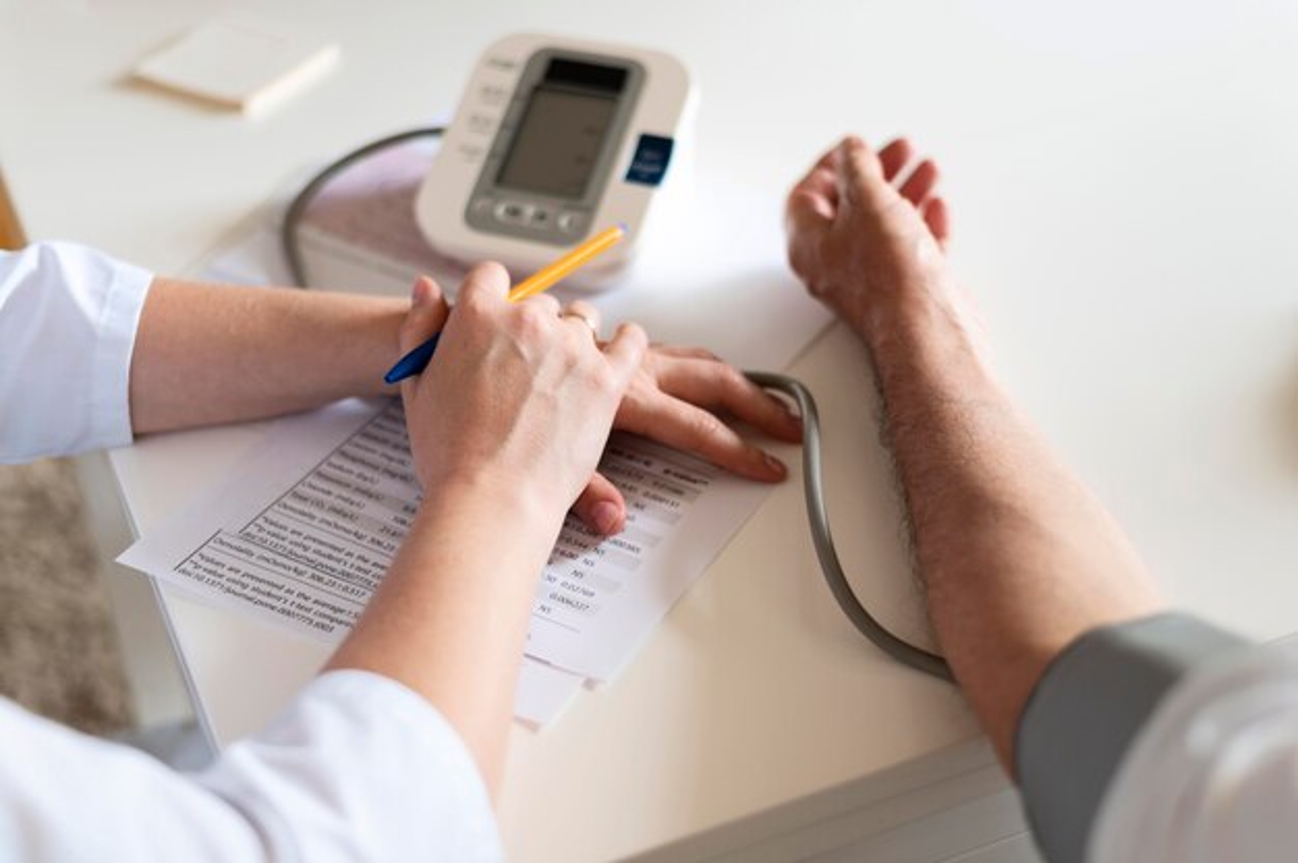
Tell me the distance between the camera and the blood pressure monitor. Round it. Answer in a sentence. The z-distance from the camera to the blood pressure monitor is 1.08 meters.
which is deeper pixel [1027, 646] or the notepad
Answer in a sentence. Looking at pixel [1027, 646] and the notepad, the one further back is the notepad.
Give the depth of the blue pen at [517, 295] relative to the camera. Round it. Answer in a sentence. In camera coordinates, the blue pen at [517, 295] has a depth of 0.98 meters.
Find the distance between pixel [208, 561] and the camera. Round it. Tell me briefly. Measured from the camera, pixel [208, 561] is 0.90 meters away.
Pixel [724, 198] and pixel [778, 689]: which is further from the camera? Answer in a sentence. Between pixel [724, 198] and pixel [778, 689], the more distant from the lens is pixel [724, 198].
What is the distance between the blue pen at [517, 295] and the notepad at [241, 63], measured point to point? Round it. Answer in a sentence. As the crow flies, the blue pen at [517, 295] to the notepad at [241, 63] is 0.32 meters.
